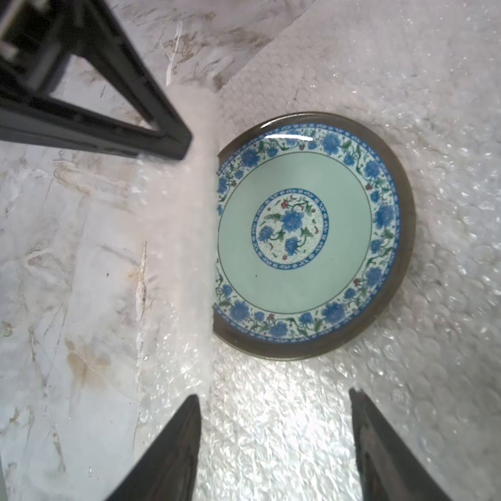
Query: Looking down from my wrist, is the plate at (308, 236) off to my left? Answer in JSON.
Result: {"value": false}
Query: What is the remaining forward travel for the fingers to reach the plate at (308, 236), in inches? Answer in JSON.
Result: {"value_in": 4.3}
